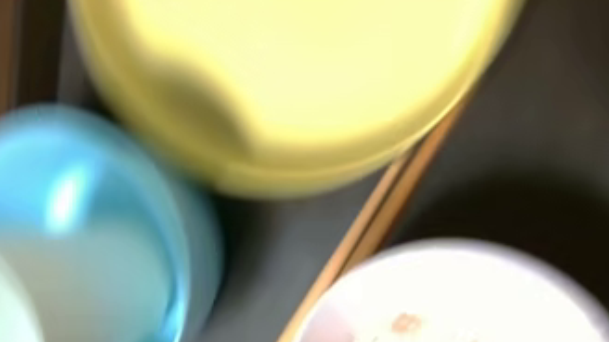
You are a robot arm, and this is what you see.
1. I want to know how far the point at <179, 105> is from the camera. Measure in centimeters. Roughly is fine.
Around 27 centimeters
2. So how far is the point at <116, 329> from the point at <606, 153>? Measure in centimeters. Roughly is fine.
Around 20 centimeters
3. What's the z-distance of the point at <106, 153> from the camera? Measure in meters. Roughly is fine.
Around 0.25 meters
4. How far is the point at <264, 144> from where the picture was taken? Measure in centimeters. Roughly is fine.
Around 26 centimeters
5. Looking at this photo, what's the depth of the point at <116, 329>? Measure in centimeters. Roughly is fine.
Around 24 centimeters
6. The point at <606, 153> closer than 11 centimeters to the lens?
No
